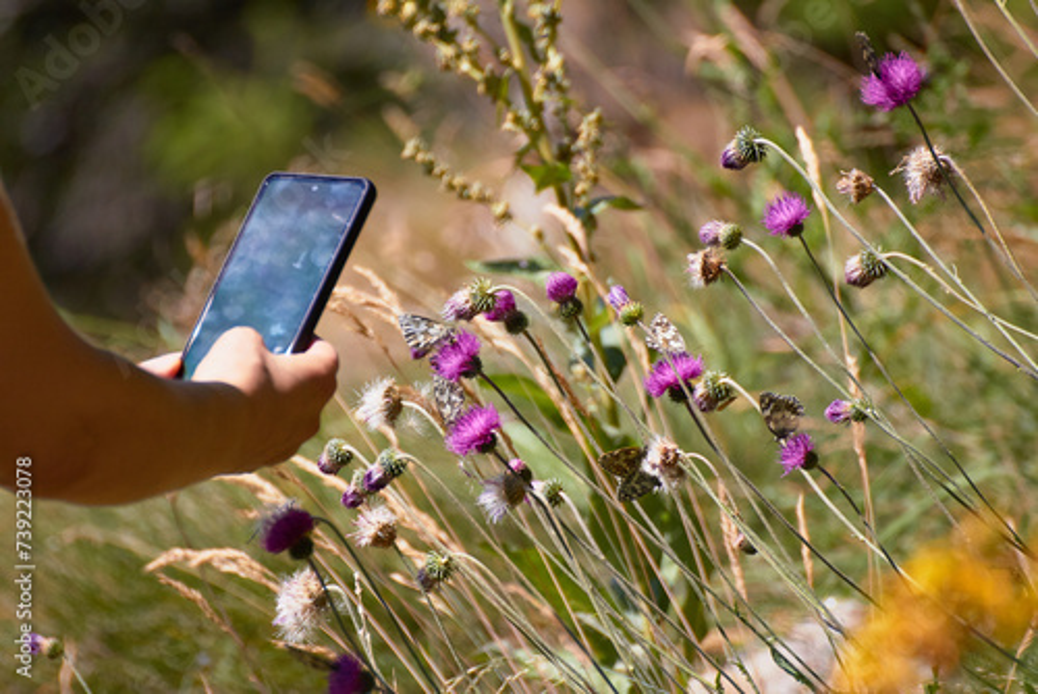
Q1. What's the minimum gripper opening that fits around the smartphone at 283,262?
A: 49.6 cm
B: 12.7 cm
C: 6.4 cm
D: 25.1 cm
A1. C

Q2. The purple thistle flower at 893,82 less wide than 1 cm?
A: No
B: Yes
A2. A

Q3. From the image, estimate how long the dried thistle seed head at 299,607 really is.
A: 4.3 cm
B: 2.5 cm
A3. A

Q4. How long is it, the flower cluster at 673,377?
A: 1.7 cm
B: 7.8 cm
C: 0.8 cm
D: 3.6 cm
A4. D

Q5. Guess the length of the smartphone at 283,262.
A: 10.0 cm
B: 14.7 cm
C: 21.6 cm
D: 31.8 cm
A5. B

